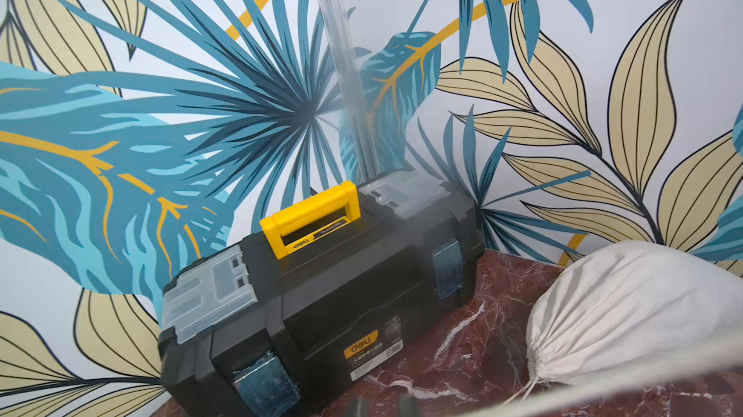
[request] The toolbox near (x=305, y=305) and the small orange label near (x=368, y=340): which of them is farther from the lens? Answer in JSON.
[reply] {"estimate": "small orange label"}
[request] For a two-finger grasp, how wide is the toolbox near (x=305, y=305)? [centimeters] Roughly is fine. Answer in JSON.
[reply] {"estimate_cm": 24}
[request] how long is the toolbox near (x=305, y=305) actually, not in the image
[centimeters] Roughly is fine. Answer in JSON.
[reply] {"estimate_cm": 39}
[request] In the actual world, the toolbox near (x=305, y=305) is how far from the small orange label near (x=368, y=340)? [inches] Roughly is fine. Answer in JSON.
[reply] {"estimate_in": 4}
